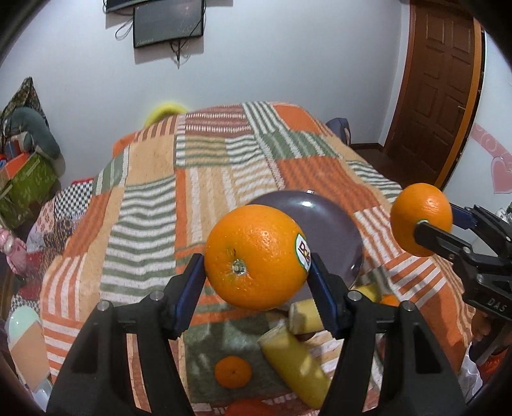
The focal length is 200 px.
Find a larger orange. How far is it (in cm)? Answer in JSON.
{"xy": [256, 253], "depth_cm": 9.2}
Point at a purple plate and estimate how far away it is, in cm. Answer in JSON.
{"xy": [333, 236], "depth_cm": 28.4}
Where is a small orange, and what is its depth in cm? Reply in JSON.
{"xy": [233, 373], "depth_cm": 13.6}
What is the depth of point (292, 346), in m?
0.158
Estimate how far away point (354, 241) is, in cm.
26.3
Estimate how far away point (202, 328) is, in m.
0.190
